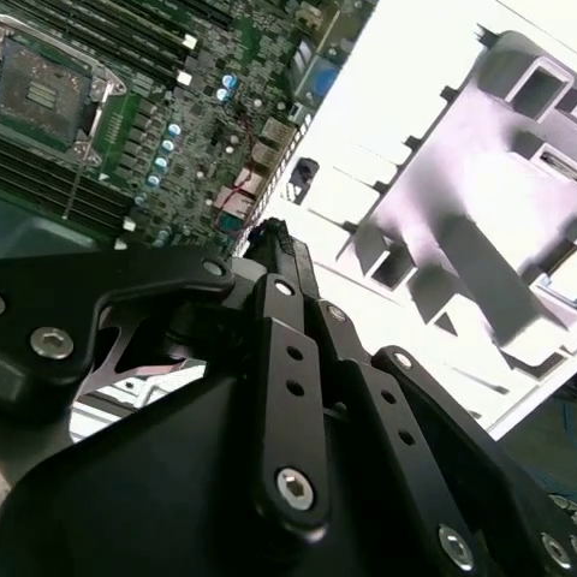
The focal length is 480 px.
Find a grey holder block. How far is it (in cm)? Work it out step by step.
Pixel: (525, 81)
Edge pixels: (493, 60), (559, 101)
Size in the image = sqrt((559 - 493)^2 + (101 - 60)^2) = 78 px
Physical size ≈ 5.1 cm
Depth = focal length * physical size / size in the image = 480 * 5.1 / 78 = 31.4 cm
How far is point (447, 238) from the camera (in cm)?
38.1
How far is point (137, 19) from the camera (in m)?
0.298
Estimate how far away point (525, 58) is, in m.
0.289
